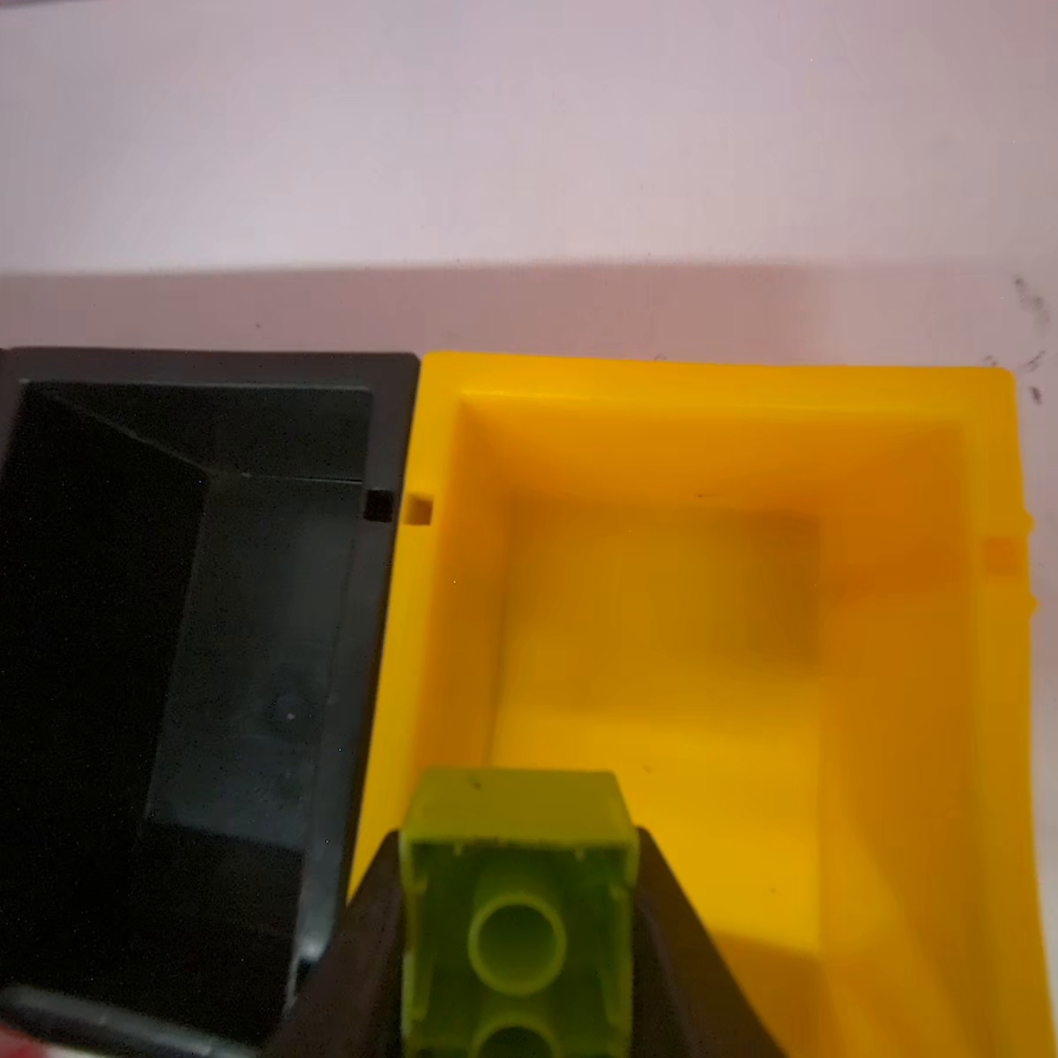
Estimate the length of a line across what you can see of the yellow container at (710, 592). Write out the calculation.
Physical span ≈ 12.6 cm
Opposite edges: (377, 697), (1028, 717)
Span in the image = sqrt((1028 - 377)^2 + (717 - 697)^2) = 651 px
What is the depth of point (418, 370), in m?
0.14
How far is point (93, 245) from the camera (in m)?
0.27
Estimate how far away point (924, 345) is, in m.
0.19
